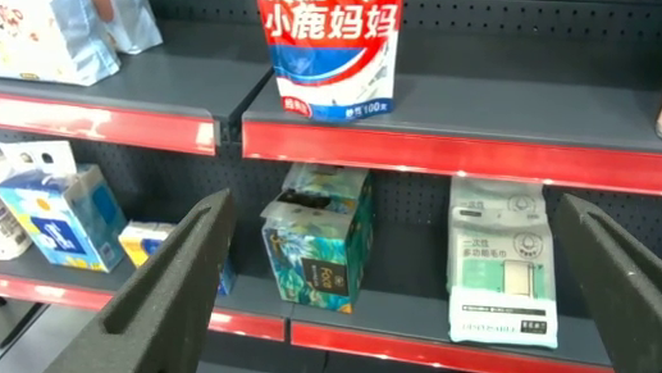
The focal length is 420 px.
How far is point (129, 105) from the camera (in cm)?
46.6
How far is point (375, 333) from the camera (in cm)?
69.9
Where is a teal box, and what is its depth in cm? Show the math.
Location: (67, 212)
Edges: (42, 171), (108, 270)
Size in the image = sqrt((108 - 42)^2 + (270 - 171)^2) = 119 px
Real size ≈ 20.0 cm
Depth = focal length * real size / size in the image = 420 * 20.0 / 119 = 70.6 cm
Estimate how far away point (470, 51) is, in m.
0.589
